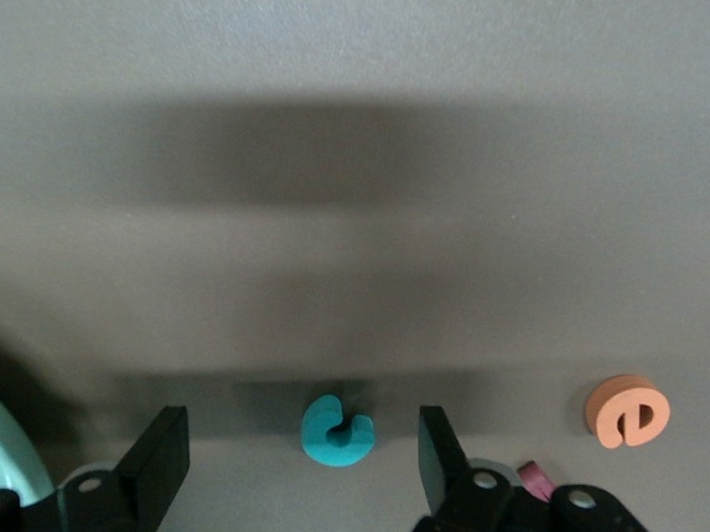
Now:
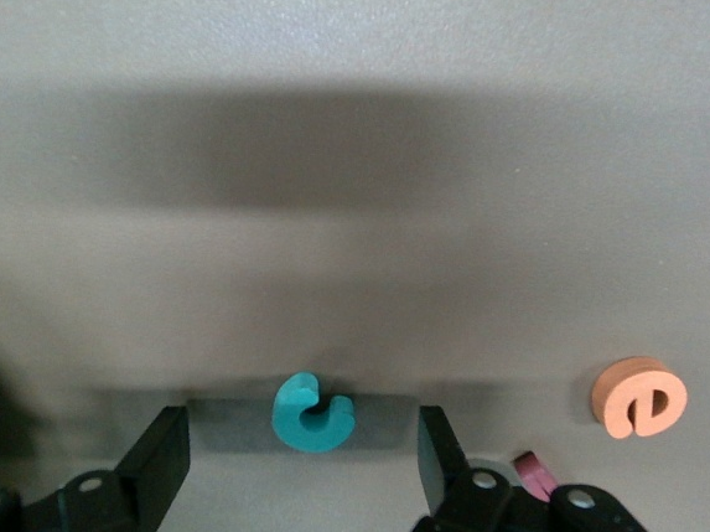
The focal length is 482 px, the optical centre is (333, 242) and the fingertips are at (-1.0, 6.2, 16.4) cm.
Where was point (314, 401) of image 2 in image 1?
[339, 421]
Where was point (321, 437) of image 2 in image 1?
[344, 452]
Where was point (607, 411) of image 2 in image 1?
[599, 423]
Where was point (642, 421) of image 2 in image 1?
[631, 432]
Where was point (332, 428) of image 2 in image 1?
[354, 444]
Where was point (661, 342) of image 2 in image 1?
[645, 362]
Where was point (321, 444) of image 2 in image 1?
[344, 458]
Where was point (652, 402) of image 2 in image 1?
[639, 415]
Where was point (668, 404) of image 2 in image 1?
[653, 418]
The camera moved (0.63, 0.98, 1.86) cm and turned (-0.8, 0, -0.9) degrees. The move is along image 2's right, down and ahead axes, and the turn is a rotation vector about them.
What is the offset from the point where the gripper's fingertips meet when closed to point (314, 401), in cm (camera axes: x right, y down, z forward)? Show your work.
Match in image 1: (339, 421)
Lens distortion: small
Without the rotation = (339, 421) rotated by (0.8, 0, 0.9) degrees = (336, 413)
Shift in x = 336 − 314 = 22 px
Pixels from centre = 336 − 333 = 3 px
Depth = (focal length × move right − pixels from centre × move ahead) / shift = (482 × 0.63 − 3 × 1.86) / 22 = (303.66 − 5.58) / 22 = 298.08 / 22 = 13.5 cm
Right of the camera = (x − centre x) × depth / focal length = (314 − 333) × 13.5 / 482 = -0.5 cm
Down from the camera = (y − centre y) × depth / focal length = (401 − 242) × 13.5 / 482 = 4.5 cm
From the fingertips = (right, down, depth) − fingertips = (-0.5, 4.5, 13.5) − (-1.0, 6.2, 16.4) = (0.5, -1.7, -2.9) cm
Between the fingers? no
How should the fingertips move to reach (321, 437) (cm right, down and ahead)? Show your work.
Match in image 1: (344, 452)
Lens distortion: small
Without the rotation = (344, 452) rotated by (0.8, 0, 0.9) degrees = (341, 444)
Shift in x = 341 − 321 = 20 px
Pixels from centre = 341 − 333 = 8 px
Depth = (focal length × move right − pixels from centre × move ahead) / shift = (482 × 0.63 − 8 × 1.86) / 20 = (303.66 − 14.88) / 20 = 288.78 / 20 = 14.4 cm
Right of the camera = (x − centre x) × depth / focal length = (321 − 333) × 14.4 / 482 = -0.4 cm
Down from the camera = (y − centre y) × depth / focal length = (437 − 242) × 14.4 / 482 = 5.8 cm
From the fingertips = (right, down, depth) − fingertips = (-0.4, 5.8, 14.4) − (-1.0, 6.2, 16.4) = (0.6, -0.4, -2.0) cm
Between the fingers? yes
